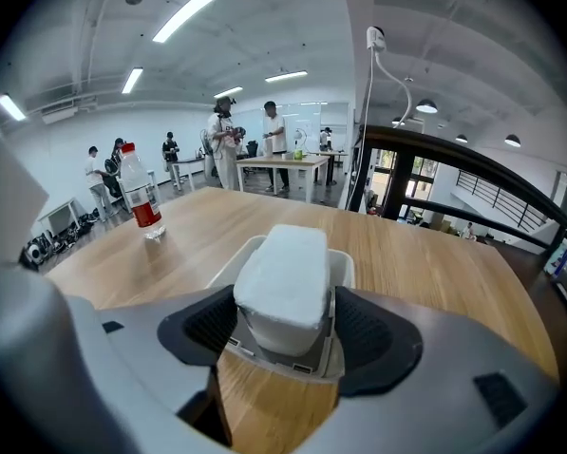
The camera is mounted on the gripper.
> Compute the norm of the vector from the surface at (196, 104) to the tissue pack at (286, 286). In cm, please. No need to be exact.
Around 655 centimeters.
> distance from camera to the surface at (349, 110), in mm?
Roughly 3168 millimeters from the viewpoint.
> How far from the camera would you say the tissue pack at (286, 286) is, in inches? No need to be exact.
3 inches from the camera.
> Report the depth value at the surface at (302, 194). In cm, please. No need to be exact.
264 centimeters or so.
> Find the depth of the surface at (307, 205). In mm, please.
I'd estimate 416 millimeters.
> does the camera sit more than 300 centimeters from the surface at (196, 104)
Yep
